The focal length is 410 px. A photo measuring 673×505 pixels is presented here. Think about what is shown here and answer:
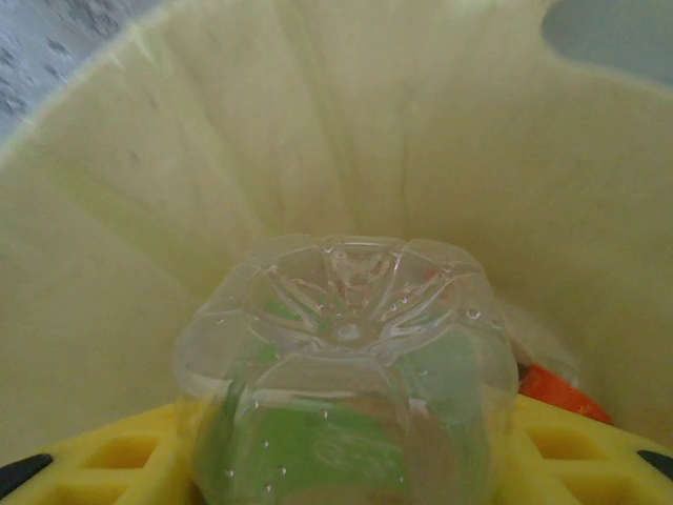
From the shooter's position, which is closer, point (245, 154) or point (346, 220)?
point (245, 154)

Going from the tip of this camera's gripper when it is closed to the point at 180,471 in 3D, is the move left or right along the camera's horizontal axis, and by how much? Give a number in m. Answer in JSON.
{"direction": "left", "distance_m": 0.025}

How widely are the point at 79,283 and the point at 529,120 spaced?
0.183 m

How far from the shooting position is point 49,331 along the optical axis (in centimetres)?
14.1

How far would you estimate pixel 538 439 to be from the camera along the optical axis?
0.071m

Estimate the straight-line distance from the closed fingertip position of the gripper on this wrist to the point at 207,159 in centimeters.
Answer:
11.6

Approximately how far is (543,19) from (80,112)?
0.152 metres

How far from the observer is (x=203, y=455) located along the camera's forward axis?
0.207 ft

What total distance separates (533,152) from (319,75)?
0.315 ft

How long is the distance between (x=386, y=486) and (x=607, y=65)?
0.145 metres

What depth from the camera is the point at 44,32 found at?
1.021 feet

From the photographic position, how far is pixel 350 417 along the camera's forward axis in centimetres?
6.1

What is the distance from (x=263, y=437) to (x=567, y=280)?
22.5cm

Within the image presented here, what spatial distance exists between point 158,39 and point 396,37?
81 mm

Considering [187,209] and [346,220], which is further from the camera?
[346,220]

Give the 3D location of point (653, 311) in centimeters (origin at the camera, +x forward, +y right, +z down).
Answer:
(18.9, 14.7, 2.7)

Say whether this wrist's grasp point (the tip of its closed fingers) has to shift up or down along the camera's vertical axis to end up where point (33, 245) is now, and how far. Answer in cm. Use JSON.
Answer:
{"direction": "up", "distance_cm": 3.8}

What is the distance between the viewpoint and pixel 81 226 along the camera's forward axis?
0.474ft

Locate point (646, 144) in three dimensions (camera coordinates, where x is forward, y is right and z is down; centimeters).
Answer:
(14.3, 10.8, -3.8)

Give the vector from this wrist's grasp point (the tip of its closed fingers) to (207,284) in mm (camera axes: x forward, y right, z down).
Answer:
(114, -67, -19)

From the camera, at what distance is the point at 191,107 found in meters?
0.149

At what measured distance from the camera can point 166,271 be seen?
183 mm

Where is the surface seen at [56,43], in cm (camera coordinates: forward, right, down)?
(32.1, -22.2, -16.5)

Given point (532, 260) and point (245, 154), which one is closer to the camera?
point (245, 154)

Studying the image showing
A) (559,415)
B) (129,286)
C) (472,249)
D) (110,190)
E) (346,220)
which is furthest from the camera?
(472,249)

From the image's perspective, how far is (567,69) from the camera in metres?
0.140

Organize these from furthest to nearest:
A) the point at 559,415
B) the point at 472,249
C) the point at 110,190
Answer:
1. the point at 472,249
2. the point at 110,190
3. the point at 559,415
